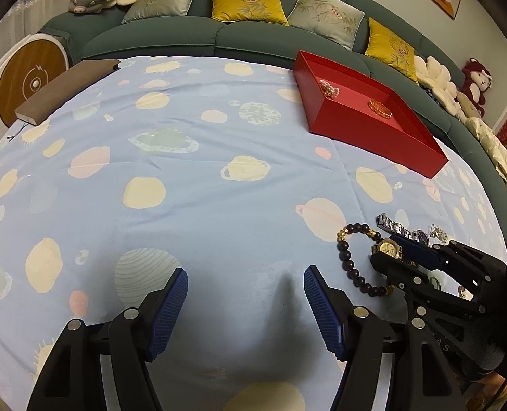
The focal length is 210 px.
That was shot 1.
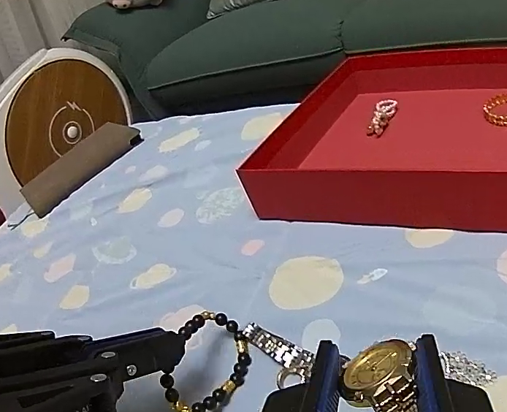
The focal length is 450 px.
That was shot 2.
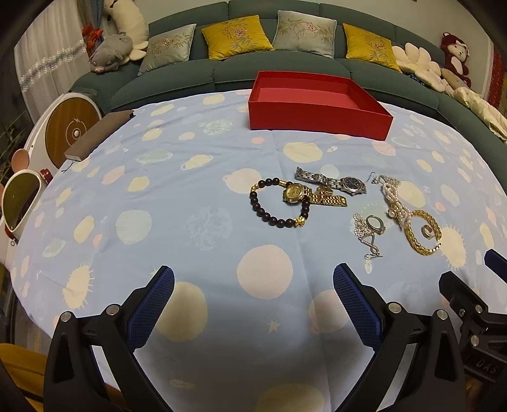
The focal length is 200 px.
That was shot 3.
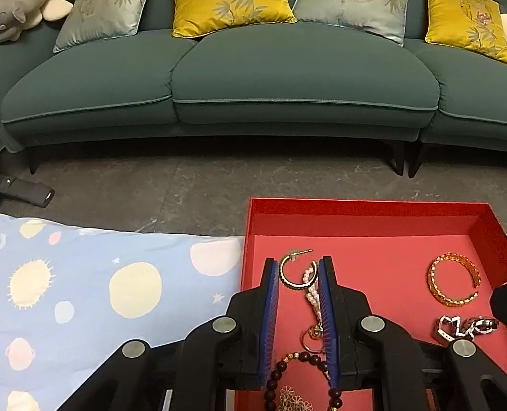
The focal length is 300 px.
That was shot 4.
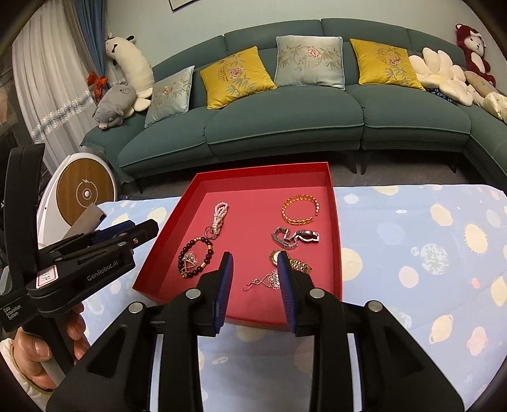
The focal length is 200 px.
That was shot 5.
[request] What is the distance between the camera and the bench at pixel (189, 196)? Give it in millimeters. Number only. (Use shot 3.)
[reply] 216
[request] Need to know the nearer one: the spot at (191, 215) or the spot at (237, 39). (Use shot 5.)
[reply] spot at (191, 215)
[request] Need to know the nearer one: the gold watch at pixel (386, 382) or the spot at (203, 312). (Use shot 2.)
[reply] gold watch at pixel (386, 382)
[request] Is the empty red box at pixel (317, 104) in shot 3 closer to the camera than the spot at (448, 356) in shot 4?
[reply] No
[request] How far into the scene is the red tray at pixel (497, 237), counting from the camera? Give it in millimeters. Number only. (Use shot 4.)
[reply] 213
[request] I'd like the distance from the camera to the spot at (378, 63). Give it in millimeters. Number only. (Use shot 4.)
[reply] 673
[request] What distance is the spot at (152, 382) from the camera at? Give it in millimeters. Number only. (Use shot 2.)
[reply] 278
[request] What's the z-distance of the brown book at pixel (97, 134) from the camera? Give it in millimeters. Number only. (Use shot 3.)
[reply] 366
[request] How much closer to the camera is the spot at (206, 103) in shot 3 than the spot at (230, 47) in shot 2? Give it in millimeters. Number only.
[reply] 808
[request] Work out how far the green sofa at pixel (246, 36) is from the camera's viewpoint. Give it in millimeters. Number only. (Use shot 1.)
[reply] 666
